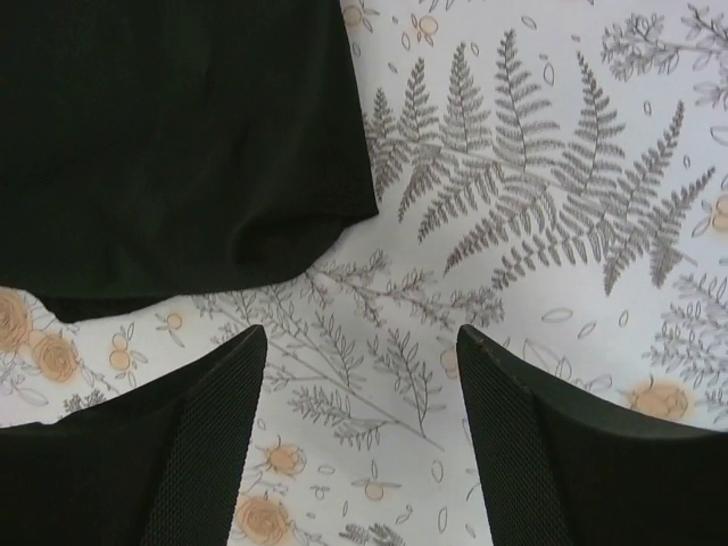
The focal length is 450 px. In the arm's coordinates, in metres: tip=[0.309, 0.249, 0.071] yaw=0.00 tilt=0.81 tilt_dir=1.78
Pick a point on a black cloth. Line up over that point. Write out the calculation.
Black cloth: at (183, 145)
Spot straight below the gripper: (388, 310)
Offset right in the image ~ -0.080 m
Offset up in the image ~ 0.071 m
Image right, in the arm's axes = (cos(yaw), sin(yaw)) = (cos(0.00), sin(0.00)) = (1.000, 0.000)
Image up, in the arm's axes = (-sin(yaw), cos(yaw)) = (0.000, 1.000)
Move = offset right * image right + offset up * image up = -0.080 * (1.000, 0.000) + 0.071 * (0.000, 1.000) = (-0.080, 0.071) m
Goal = tip + move = (0.309, 0.249) + (-0.080, 0.071) = (0.229, 0.320) m
Distance to move = sqrt((-0.080)**2 + 0.071**2) = 0.107 m
Lined up before moving (within 0.02 m)? 0.107 >= 0.02, so no
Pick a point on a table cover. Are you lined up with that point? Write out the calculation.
Table cover: at (547, 135)
Spot straight below the gripper: (388, 310)
Offset right in the image ~ 0.066 m
Offset up in the image ~ 0.074 m
Image right, in the arm's axes = (cos(yaw), sin(yaw)) = (cos(0.00), sin(0.00)) = (1.000, 0.000)
Image up, in the arm's axes = (-sin(yaw), cos(yaw)) = (0.000, 1.000)
Move = offset right * image right + offset up * image up = 0.066 * (1.000, 0.000) + 0.074 * (0.000, 1.000) = (0.066, 0.074) m
Goal = tip + move = (0.309, 0.249) + (0.066, 0.074) = (0.375, 0.323) m
Distance to move = sqrt(0.066**2 + 0.074**2) = 0.099 m
Lined up (within 0.02 m)? 0.099 >= 0.02, so no
